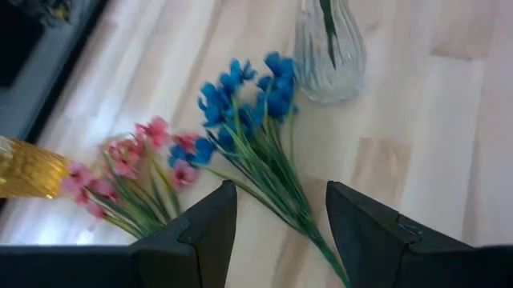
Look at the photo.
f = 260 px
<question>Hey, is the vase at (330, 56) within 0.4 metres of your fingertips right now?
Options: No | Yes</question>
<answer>Yes</answer>
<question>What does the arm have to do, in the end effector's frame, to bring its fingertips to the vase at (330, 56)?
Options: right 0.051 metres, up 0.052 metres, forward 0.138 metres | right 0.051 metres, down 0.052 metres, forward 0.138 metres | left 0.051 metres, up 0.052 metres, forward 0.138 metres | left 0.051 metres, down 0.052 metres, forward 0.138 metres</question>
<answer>right 0.051 metres, up 0.052 metres, forward 0.138 metres</answer>
